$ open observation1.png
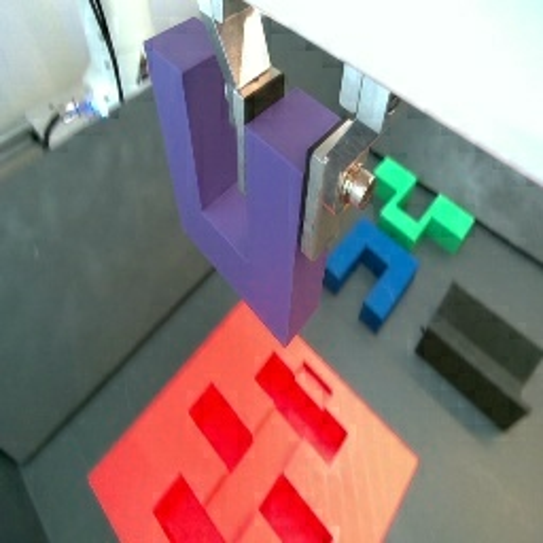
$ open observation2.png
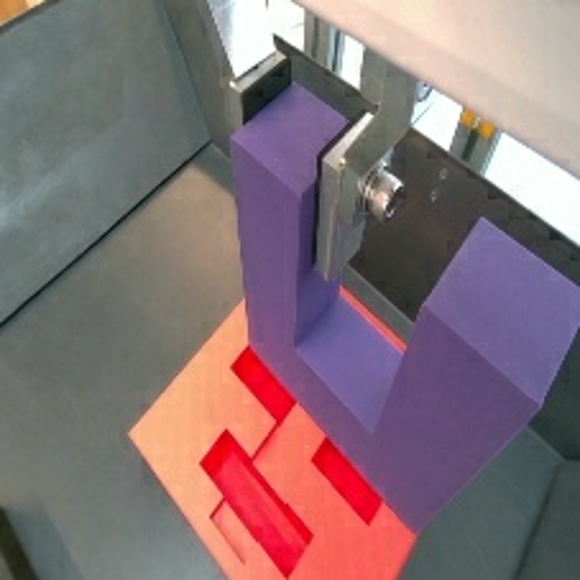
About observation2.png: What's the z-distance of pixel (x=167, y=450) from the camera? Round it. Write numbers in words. thirty-five centimetres
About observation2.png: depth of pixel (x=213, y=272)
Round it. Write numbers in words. fifty centimetres
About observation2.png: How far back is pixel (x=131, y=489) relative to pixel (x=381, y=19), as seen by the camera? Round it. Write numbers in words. thirty-one centimetres
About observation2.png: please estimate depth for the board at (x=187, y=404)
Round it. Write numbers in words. thirty-seven centimetres
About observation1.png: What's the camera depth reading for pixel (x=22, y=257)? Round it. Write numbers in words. thirty-seven centimetres
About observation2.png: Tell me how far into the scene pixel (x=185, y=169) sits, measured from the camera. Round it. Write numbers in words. fifty-eight centimetres
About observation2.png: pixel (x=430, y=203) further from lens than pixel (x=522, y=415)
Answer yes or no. yes
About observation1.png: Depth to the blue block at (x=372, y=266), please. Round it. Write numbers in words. fifty centimetres
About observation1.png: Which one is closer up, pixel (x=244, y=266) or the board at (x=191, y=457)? pixel (x=244, y=266)
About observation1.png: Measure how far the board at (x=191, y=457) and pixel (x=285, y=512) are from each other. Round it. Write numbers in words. eleven centimetres
